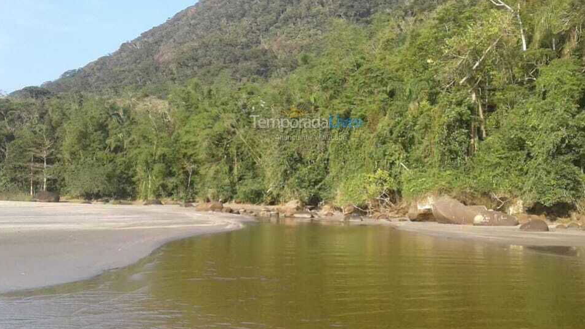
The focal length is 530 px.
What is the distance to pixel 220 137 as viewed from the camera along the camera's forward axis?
4748 cm

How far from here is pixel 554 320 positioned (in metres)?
7.54

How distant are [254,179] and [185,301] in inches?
1445

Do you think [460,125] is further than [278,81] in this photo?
No

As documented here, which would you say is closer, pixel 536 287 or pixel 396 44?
pixel 536 287

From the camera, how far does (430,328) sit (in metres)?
7.15

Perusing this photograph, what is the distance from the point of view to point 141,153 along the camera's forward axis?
5402 centimetres

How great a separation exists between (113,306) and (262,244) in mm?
8749

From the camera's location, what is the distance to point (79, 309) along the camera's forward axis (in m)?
7.92

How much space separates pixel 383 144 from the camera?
107ft

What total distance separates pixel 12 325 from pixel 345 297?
4.93 meters

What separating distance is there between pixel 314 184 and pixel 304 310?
30.8m

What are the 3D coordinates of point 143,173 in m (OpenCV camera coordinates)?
(-15.08, 0.89, 54.12)

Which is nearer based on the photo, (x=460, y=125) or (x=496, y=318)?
(x=496, y=318)

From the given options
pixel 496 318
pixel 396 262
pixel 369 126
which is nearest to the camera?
pixel 496 318

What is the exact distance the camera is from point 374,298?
8.92 meters

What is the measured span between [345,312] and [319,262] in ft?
15.8

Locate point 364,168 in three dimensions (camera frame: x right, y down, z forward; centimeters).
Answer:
(461, 25, 3357)

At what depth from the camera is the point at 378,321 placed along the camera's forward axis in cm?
751

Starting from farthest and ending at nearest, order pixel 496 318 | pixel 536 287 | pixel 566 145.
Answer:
pixel 566 145, pixel 536 287, pixel 496 318

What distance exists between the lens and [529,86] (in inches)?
1034

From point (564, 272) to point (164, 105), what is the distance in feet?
188

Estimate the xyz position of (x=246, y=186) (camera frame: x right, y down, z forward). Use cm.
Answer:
(-383, 188, 4464)
